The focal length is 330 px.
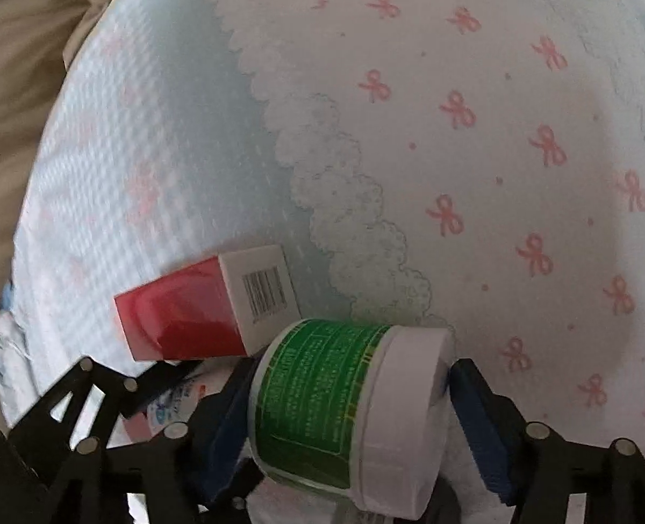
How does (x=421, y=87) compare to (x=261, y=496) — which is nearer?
(x=421, y=87)

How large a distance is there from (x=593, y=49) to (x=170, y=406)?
0.821 feet

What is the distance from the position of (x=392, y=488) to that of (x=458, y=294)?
0.239 ft

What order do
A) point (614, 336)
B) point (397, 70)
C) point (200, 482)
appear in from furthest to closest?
point (397, 70), point (614, 336), point (200, 482)

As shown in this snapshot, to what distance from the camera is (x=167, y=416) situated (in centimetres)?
13.9

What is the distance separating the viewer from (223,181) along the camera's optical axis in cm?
16.6

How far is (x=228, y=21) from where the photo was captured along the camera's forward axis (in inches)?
6.29

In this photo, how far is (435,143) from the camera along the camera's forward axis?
11.4 cm

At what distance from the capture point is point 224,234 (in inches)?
6.60

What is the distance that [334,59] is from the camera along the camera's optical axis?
5.13 inches

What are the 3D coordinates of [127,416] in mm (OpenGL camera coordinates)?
(-96, -71, -125)

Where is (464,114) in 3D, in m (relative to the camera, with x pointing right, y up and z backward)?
(0.052, 0.057, -0.107)

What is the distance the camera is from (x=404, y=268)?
125mm

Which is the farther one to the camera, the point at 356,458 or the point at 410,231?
the point at 410,231

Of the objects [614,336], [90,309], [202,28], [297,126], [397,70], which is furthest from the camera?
[90,309]

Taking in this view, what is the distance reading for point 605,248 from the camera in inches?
3.39

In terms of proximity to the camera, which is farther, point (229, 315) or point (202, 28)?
point (202, 28)

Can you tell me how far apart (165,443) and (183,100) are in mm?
192

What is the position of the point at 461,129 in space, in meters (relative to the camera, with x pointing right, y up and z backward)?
(0.051, 0.051, -0.109)

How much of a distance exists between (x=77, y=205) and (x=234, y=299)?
0.937 ft

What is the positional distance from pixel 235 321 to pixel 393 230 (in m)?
0.070

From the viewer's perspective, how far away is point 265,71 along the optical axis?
0.148 metres

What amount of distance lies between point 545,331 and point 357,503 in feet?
0.298
